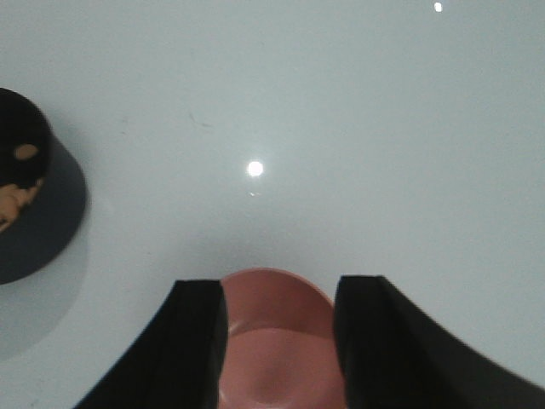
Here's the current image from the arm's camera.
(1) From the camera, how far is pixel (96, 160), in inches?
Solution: 18.0
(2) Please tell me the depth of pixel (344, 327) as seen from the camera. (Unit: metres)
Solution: 0.105
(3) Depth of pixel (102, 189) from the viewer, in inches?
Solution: 17.3
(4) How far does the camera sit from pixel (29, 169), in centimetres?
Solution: 45.1
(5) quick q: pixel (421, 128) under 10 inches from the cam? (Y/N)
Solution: N
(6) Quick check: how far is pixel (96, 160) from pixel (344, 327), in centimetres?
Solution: 41.4
